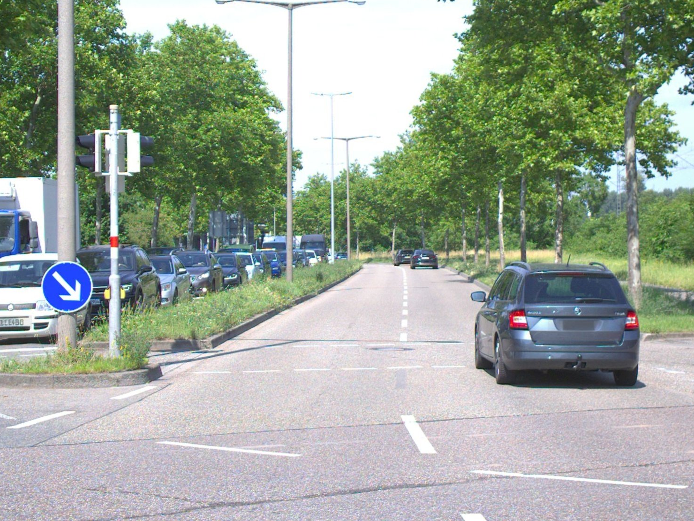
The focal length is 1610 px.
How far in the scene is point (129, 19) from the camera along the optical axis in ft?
174

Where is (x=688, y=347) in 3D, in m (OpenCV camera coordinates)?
(5.91, 1.49, 27.93)

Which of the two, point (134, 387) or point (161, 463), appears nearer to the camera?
point (161, 463)

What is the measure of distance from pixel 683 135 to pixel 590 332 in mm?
35686

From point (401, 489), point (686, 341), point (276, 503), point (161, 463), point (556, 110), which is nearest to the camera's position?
point (276, 503)

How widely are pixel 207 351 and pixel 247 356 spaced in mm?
1265

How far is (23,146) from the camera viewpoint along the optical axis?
5011 cm

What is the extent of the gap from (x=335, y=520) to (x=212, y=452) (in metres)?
3.37

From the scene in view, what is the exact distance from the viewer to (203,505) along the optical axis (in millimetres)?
9894

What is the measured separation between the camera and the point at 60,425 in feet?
47.8

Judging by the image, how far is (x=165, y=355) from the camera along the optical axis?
23.4 metres

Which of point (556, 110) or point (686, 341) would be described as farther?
point (556, 110)

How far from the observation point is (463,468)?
458 inches

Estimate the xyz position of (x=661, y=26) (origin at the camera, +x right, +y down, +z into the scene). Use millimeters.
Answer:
(6528, -4831, 33490)

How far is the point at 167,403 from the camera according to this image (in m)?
16.5

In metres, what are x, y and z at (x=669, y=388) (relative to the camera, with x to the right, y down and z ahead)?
(3.85, 1.52, 19.28)

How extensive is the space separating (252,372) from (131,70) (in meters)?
32.3

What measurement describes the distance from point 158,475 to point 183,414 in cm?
432

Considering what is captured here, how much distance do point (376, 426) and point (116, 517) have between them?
5.37 m

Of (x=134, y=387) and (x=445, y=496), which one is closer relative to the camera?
(x=445, y=496)

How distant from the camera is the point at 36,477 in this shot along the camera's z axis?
1115 centimetres

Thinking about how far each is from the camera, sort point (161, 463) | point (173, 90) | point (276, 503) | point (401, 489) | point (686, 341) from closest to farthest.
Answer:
point (276, 503), point (401, 489), point (161, 463), point (686, 341), point (173, 90)

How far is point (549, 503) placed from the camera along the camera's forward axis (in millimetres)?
9930
